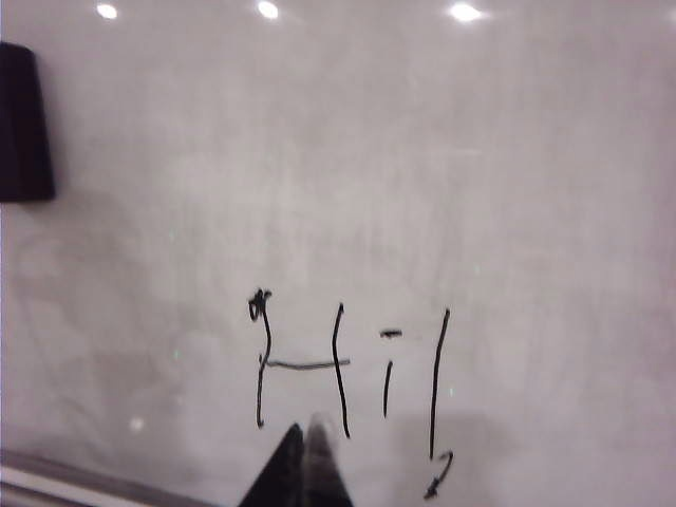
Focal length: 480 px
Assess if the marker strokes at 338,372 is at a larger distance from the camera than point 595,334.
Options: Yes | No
Yes
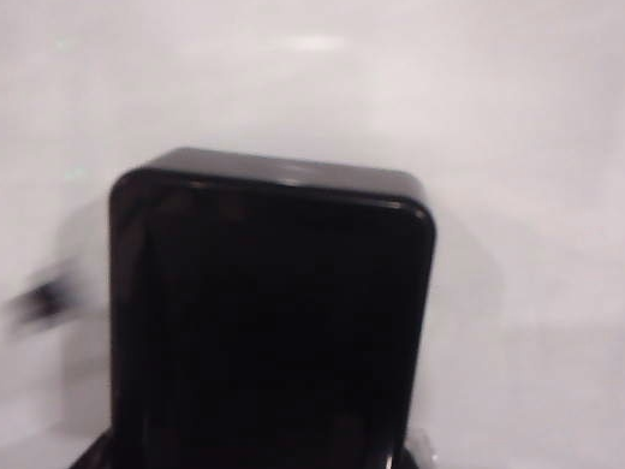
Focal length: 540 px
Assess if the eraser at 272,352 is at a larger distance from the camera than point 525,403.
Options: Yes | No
No
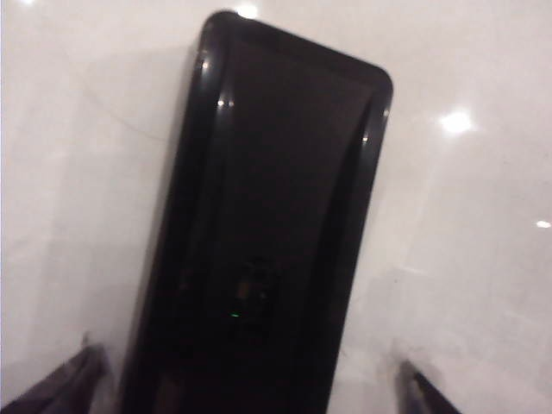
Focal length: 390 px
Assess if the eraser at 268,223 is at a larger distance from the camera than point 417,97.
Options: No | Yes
No
